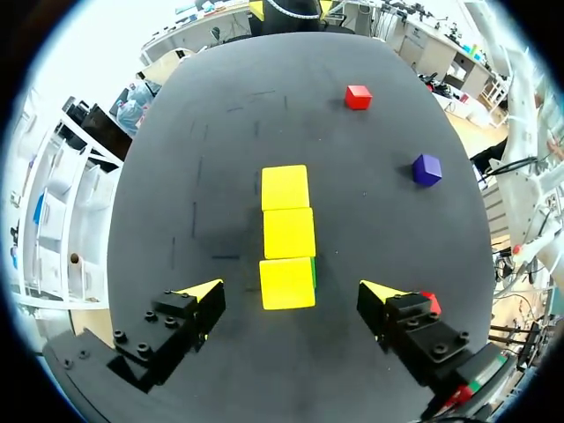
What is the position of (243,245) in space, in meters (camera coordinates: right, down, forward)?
(-0.052, 0.033, 0.202)

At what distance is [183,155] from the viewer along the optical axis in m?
0.24

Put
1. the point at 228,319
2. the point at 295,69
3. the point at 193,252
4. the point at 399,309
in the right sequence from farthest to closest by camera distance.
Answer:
the point at 295,69
the point at 193,252
the point at 228,319
the point at 399,309

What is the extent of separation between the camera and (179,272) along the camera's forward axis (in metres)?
0.20

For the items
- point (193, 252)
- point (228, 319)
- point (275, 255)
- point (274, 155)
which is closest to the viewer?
point (275, 255)

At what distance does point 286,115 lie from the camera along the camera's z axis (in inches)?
9.86

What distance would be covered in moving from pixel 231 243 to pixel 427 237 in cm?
24.3

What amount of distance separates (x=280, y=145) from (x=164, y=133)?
9.37 inches

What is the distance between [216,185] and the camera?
0.739 ft

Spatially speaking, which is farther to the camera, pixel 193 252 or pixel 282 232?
pixel 193 252

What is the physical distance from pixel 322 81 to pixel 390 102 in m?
0.13

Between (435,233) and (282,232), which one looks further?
(435,233)

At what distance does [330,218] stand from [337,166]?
68 millimetres

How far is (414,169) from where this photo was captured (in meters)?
0.21

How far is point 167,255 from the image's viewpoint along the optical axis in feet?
0.67

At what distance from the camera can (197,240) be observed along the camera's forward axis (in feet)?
0.68

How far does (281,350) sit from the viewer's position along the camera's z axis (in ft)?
0.55

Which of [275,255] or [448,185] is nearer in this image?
[275,255]

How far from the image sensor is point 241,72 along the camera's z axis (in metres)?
0.30

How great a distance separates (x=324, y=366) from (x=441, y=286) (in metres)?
0.17

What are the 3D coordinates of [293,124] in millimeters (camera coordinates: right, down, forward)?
(4, -131, 244)

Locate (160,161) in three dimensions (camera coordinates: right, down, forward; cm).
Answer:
(-21.8, -9.1, 24.8)
